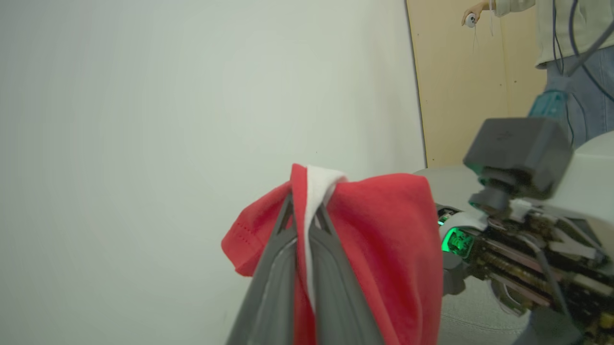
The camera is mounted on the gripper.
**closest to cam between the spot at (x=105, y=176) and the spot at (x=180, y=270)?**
The spot at (x=105, y=176)

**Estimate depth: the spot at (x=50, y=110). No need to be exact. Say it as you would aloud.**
Four hundred ninety-four millimetres

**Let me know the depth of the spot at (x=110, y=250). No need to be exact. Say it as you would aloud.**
Five hundred sixty-nine millimetres

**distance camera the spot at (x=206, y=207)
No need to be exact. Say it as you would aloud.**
Seven hundred twenty-seven millimetres

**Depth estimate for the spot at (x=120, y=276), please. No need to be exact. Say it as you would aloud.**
Five hundred seventy-nine millimetres

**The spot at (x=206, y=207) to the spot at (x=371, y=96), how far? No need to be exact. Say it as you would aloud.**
One thousand twenty-three millimetres

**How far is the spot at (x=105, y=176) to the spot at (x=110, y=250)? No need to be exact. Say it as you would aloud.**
One hundred eighty-eight millimetres

